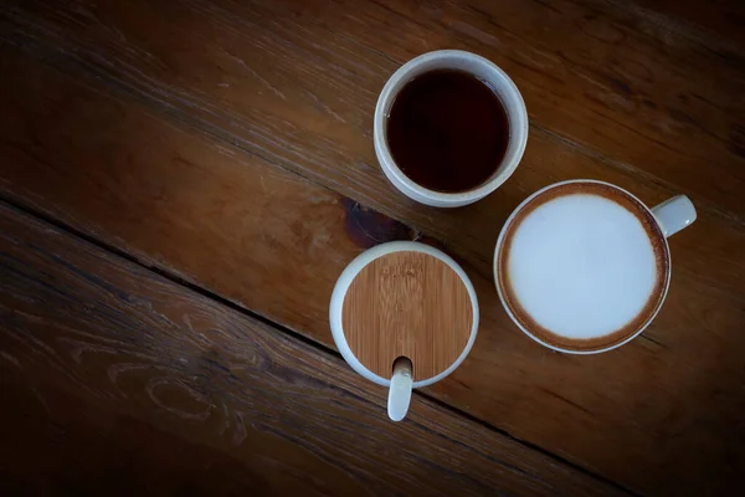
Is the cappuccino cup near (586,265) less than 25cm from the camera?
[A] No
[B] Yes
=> A
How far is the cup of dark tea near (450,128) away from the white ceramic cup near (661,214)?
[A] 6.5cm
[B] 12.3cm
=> B
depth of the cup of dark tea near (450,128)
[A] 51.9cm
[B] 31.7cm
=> A
